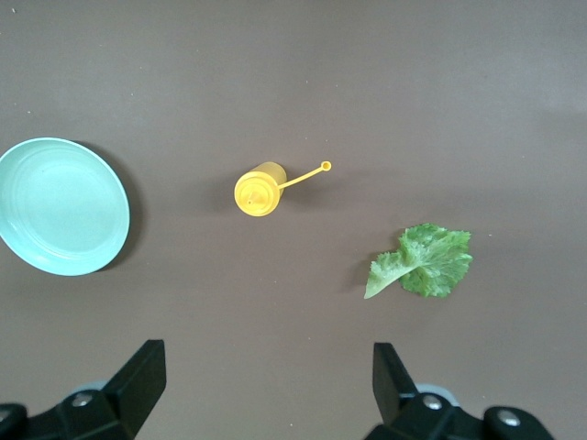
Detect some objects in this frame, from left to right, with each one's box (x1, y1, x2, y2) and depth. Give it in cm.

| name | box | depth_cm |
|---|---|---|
| light turquoise plate | [0, 138, 130, 276] | 51.3 |
| yellow squeeze bottle | [235, 161, 331, 216] | 35.7 |
| green lettuce leaf | [364, 224, 472, 299] | 50.8 |

